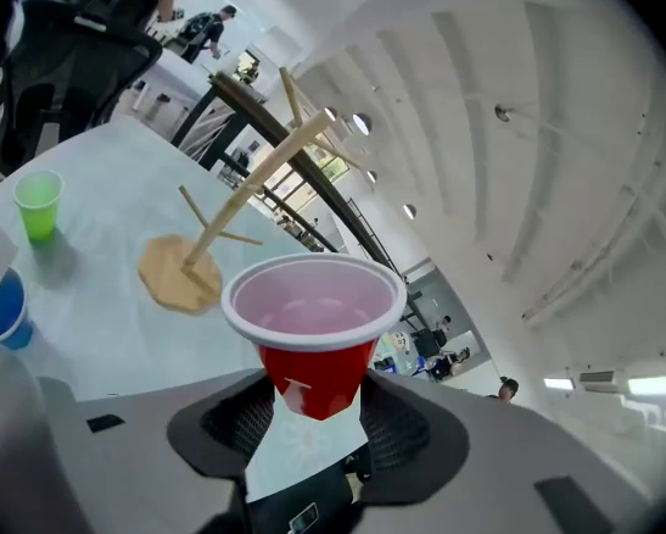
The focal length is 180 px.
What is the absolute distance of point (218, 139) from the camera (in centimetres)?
57.1

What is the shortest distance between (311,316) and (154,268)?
1.018 feet

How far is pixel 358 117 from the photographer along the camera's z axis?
3370mm

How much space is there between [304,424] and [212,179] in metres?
0.750

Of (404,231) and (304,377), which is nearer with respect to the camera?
(304,377)

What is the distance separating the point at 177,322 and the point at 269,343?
0.956 ft

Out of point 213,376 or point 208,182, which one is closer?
point 213,376

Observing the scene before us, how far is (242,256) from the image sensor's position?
0.461 m

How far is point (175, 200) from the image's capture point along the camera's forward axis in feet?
1.129

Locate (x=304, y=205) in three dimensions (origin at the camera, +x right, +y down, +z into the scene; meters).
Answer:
(-1.010, -2.280, 6.602)

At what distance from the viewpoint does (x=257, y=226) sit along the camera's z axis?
0.610 metres

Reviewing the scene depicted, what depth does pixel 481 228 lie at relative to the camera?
449.0 centimetres

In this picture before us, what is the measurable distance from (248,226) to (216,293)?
312mm

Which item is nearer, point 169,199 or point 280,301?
point 280,301

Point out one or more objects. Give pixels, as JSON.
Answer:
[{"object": "red cup", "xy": [313, 332]}]

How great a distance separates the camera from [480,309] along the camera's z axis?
4.369 metres

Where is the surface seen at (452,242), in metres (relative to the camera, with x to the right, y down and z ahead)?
(3.995, -0.871, 5.663)

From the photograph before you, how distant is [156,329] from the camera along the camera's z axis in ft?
0.634
